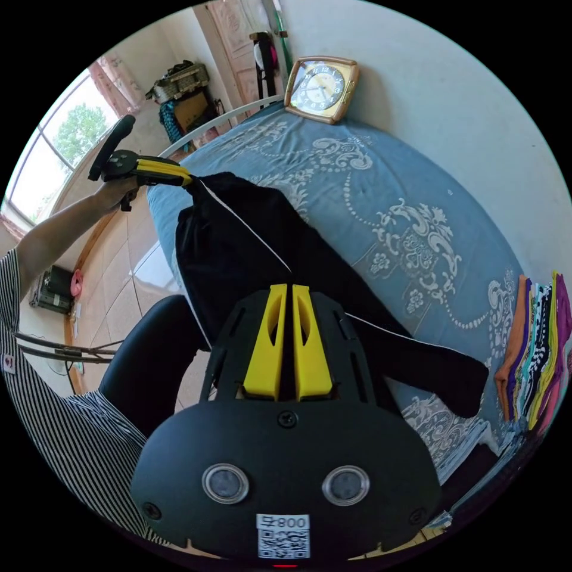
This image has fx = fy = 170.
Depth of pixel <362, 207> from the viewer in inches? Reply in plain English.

The depth of pixel <362, 207> is 15.9 inches.

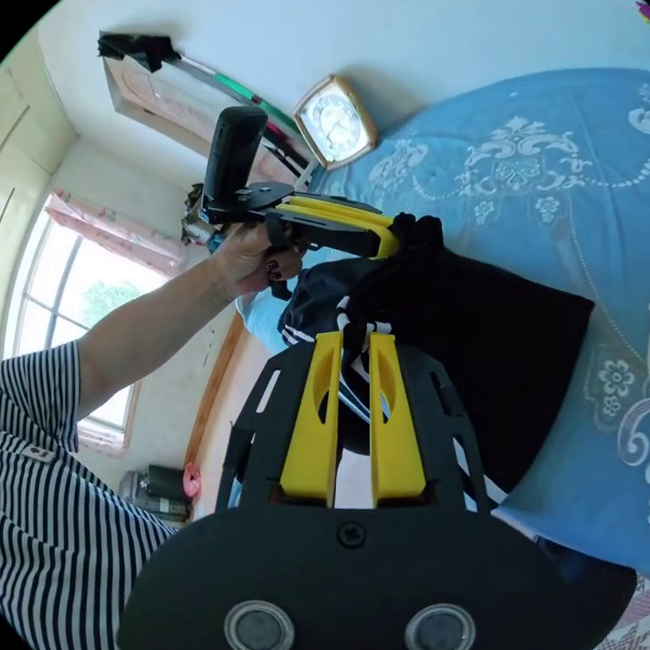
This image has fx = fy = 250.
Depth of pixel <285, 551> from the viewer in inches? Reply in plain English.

The depth of pixel <285, 551> is 1.5 inches.

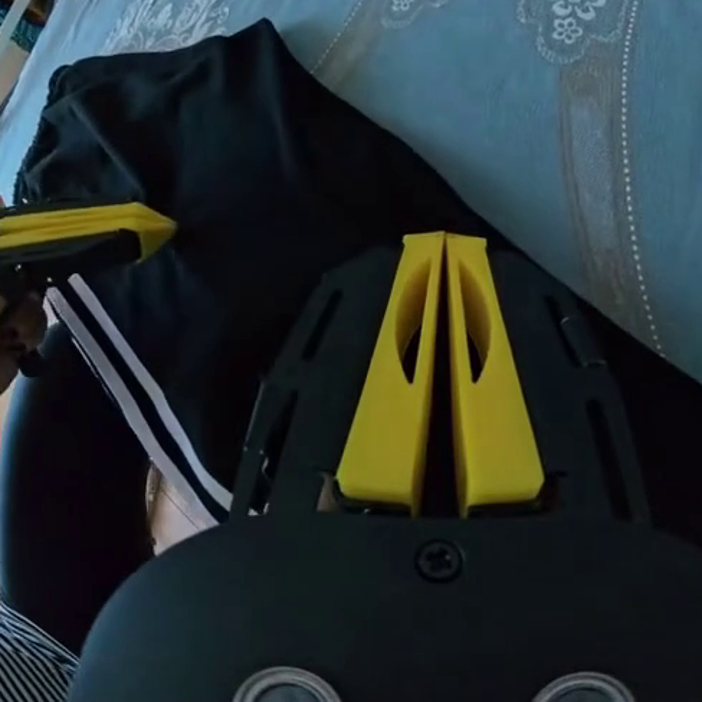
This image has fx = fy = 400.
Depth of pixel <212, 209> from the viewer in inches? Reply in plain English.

The depth of pixel <212, 209> is 11.0 inches.

